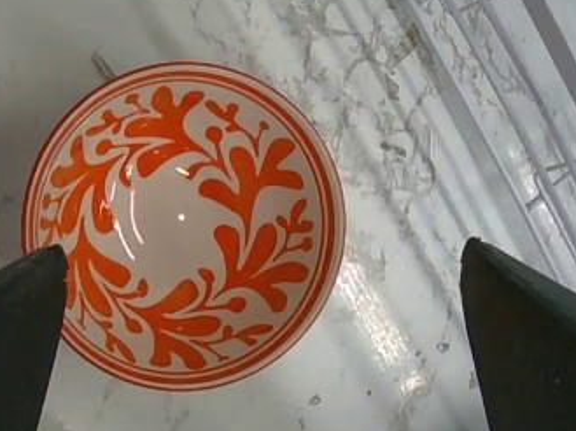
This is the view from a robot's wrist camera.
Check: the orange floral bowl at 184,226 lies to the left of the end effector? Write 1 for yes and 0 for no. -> 1
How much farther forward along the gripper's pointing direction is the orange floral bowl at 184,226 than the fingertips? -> 8.5 cm from the fingertips.
